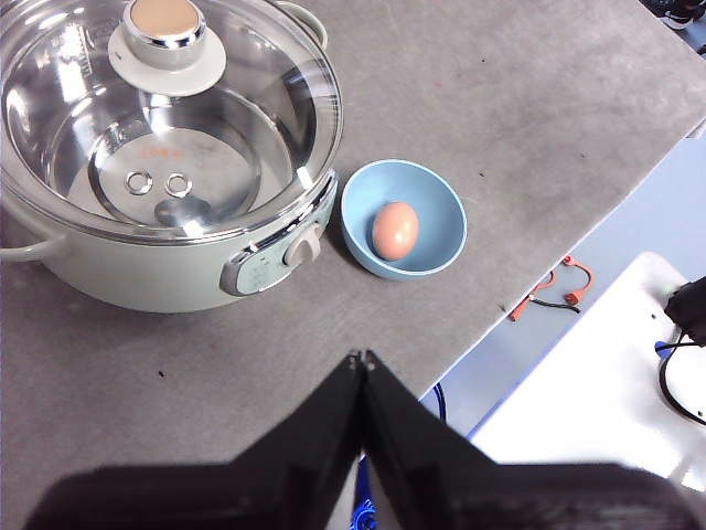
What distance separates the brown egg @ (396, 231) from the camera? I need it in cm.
45.7
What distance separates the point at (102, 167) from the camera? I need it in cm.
42.1
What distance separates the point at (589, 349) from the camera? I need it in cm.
49.6
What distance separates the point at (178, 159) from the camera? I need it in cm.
44.8
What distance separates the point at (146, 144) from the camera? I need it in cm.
43.8
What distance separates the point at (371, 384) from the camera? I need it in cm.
10.8
